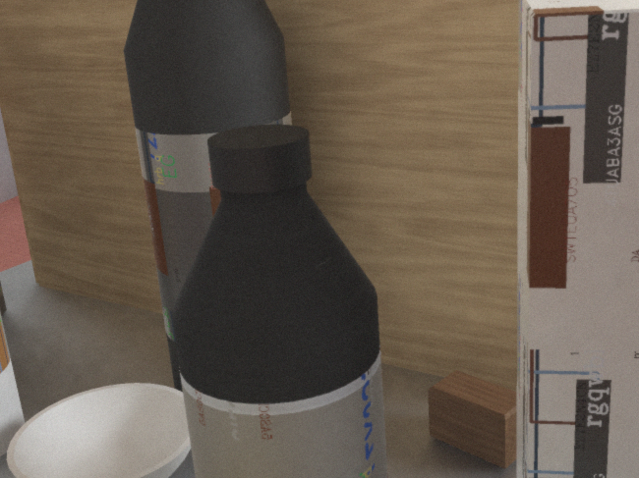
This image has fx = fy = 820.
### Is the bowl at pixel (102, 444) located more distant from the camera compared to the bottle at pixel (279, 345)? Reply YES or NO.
YES

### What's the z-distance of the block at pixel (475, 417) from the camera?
37.0 centimeters

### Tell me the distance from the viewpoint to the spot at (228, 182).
23.5 centimeters

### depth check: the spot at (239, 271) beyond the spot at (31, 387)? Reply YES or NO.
NO

